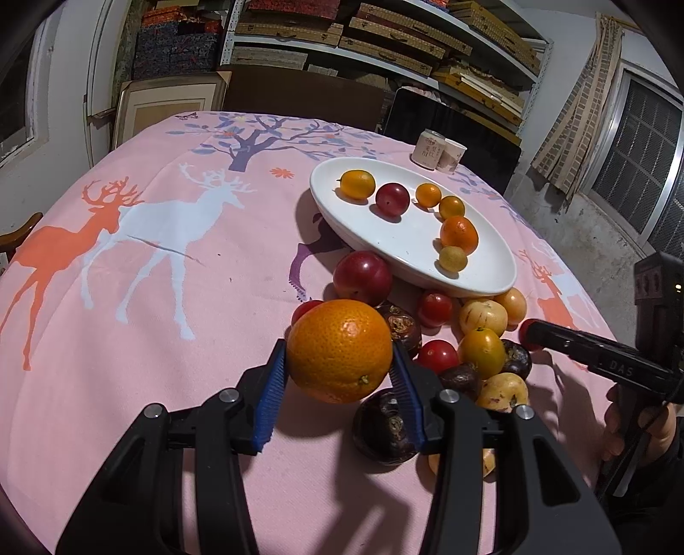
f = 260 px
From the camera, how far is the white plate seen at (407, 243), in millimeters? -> 260
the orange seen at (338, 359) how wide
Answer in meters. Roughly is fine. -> 0.04
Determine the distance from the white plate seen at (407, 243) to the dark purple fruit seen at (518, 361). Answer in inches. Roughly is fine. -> 6
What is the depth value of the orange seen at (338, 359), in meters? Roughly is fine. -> 0.10
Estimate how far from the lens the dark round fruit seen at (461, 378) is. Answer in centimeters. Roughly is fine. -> 13
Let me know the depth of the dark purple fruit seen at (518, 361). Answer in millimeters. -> 168
